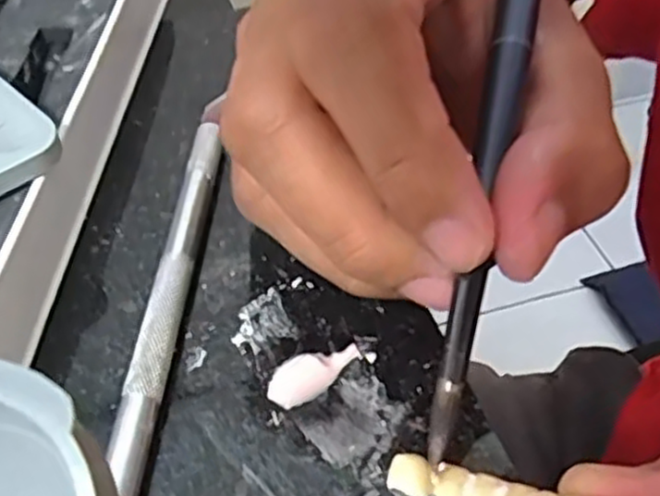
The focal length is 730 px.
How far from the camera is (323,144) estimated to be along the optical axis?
13.3 centimetres

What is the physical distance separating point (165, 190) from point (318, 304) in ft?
0.185

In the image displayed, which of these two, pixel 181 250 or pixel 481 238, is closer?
pixel 481 238

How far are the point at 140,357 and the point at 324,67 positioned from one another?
7.2cm

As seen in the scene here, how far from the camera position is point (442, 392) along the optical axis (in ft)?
0.426

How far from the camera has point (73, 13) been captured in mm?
212

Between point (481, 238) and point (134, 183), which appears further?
point (134, 183)

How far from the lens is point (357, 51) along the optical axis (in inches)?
4.75

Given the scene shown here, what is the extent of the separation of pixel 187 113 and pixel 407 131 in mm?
115

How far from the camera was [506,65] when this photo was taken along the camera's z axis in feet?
0.502

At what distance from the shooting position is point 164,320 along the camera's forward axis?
16.1 cm

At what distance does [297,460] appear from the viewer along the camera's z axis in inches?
5.79

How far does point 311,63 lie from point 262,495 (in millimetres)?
81

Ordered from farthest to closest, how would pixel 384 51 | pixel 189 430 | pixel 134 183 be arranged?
pixel 134 183 > pixel 189 430 > pixel 384 51

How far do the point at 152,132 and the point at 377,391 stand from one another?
10.5 centimetres

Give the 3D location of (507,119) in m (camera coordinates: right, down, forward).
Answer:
(0.035, -0.024, 0.149)

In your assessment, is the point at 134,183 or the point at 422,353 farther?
the point at 134,183

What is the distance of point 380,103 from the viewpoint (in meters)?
0.123

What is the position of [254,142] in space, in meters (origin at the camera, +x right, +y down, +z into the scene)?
(-0.014, -0.018, 0.133)

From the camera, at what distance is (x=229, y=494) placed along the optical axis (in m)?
0.141

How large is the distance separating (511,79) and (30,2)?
0.141 meters

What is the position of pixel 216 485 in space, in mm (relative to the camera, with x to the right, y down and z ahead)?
(-23, 48, 142)

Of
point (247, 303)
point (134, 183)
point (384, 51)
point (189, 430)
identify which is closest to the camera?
point (384, 51)
